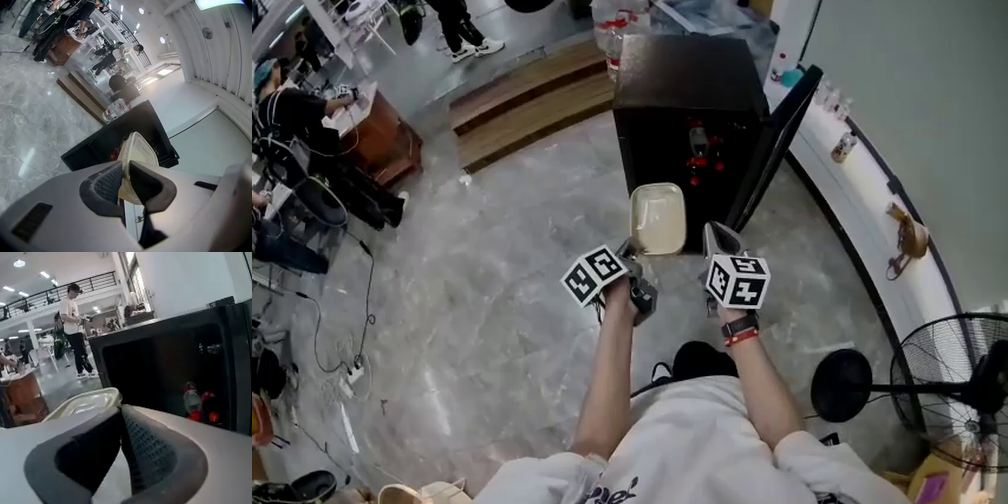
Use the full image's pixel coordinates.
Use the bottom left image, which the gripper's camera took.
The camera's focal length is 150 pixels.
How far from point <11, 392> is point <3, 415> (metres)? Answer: 0.356 metres.
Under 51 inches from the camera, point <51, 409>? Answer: No.
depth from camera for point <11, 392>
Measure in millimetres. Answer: 1973 millimetres.
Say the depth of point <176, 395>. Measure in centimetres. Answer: 78.7 centimetres.
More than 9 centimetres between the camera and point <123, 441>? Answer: Yes.
